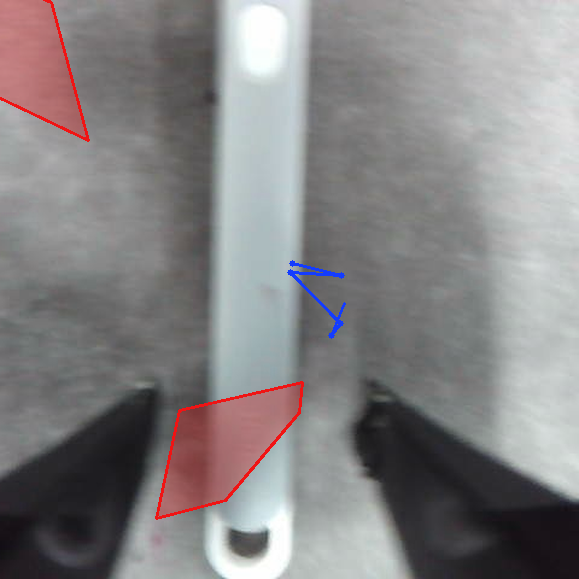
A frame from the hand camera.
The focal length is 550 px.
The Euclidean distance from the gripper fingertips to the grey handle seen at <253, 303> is 2.6 cm.
